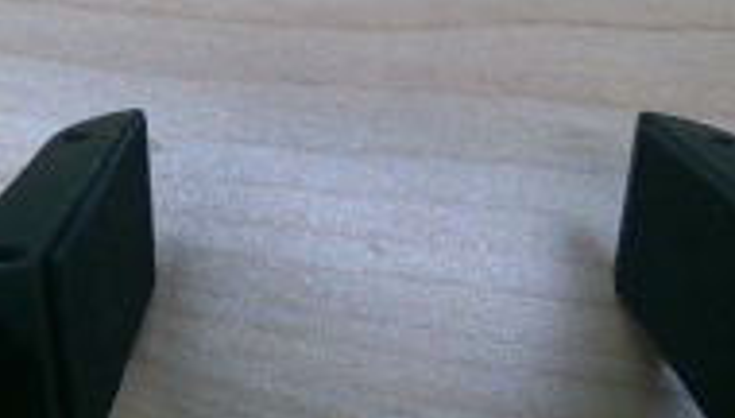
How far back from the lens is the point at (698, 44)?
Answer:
Estimated at 5.1 in.
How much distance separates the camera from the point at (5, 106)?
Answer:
That's 4.6 in.
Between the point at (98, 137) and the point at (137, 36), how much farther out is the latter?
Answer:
Around 1.5 in, I think.
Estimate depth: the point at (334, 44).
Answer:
It's 4.9 in away.
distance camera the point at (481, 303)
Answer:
Maybe 4.4 in.
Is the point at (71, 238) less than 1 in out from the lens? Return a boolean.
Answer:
false
